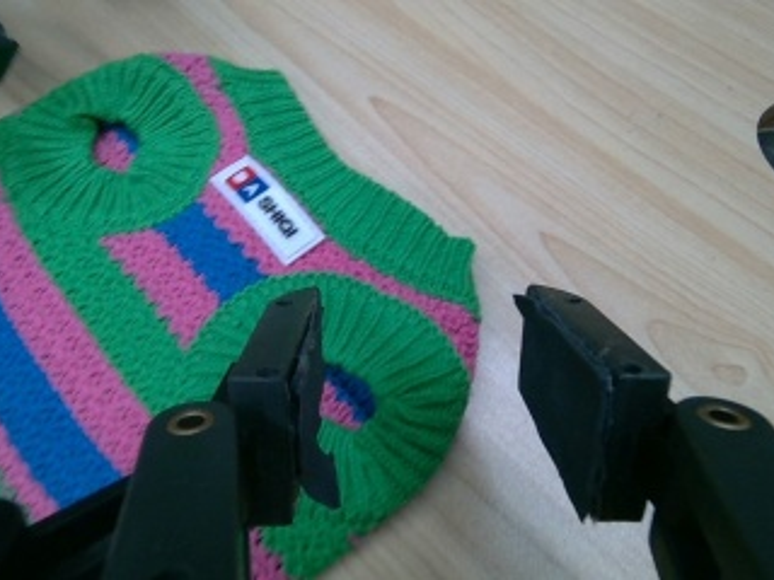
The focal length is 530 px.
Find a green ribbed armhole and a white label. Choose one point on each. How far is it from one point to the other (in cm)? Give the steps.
Green ribbed armhole: at (388, 235), depth ≈ 15.0 cm
White label: at (267, 206), depth ≈ 15.2 cm
Offset across the image ≈ 3.6 cm
Depth offset = 15.2 - 15.0 = 0.2 cm
Total distance = √(offset across the image² + depth offset²) = √(3.6² + 0.2²) = 3.6 cm
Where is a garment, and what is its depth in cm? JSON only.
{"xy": [76, 271], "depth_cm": 14.3}
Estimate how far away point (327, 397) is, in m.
0.131
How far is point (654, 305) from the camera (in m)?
0.151
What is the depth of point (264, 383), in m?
0.069
